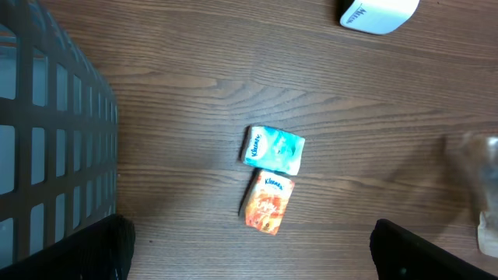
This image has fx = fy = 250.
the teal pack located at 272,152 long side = 0.076 m
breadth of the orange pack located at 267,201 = 0.054 m
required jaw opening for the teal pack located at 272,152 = 0.052 m
